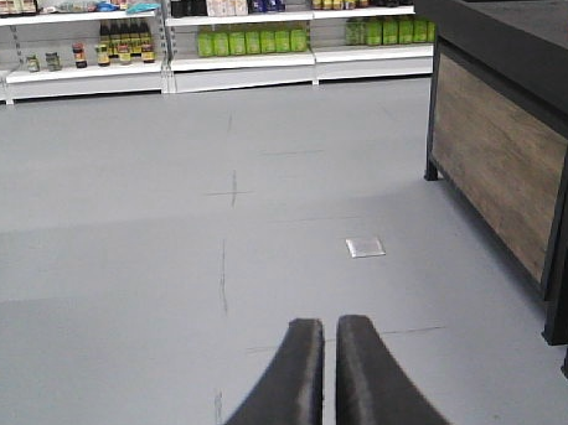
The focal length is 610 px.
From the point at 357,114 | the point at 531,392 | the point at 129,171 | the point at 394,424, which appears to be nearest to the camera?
the point at 394,424

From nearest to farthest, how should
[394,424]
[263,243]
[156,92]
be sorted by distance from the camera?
[394,424], [263,243], [156,92]

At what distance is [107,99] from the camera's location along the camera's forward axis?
3862mm

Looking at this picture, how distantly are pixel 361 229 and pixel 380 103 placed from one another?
61.13 inches

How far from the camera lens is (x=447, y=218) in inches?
86.54

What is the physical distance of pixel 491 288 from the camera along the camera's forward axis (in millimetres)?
1784

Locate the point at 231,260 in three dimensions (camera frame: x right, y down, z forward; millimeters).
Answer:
(-173, 160, 2038)

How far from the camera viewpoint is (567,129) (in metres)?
1.34

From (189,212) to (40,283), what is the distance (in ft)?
1.97

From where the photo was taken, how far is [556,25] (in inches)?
70.08

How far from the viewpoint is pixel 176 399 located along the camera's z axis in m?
1.48

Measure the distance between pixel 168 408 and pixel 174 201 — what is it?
1.15 meters

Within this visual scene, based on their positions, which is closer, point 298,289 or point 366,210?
point 298,289

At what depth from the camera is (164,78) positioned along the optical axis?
388.7cm

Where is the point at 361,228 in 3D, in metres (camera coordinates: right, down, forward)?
(0.276, 0.058, 2.179)

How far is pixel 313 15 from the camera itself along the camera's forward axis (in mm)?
3845

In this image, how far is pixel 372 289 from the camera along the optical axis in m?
1.83

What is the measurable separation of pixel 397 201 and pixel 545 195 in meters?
0.89

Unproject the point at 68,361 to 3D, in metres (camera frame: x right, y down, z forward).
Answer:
(-0.551, 0.384, 1.635)

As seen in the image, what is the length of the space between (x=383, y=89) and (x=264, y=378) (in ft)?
12.55

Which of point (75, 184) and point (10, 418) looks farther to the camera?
point (75, 184)

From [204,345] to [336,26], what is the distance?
3.03 metres

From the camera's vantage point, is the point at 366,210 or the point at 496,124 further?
the point at 366,210
